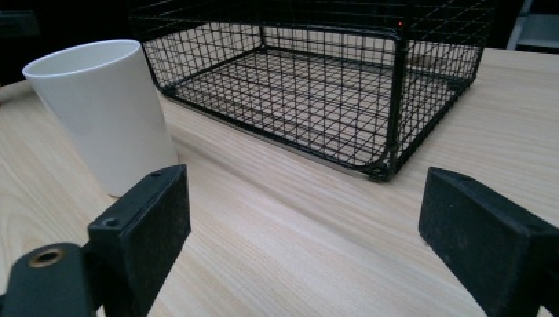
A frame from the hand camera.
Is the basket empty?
Yes, there is nothing visible inside the basket.
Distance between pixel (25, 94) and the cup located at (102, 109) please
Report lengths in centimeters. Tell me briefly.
39.5 centimetres
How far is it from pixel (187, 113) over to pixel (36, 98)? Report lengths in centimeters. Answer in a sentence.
That's roughly 27.2 centimetres.
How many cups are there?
Just one.
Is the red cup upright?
The cup is upright, but it's white, not red.
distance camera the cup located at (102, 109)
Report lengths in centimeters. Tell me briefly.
Depth: 18.6 centimetres.
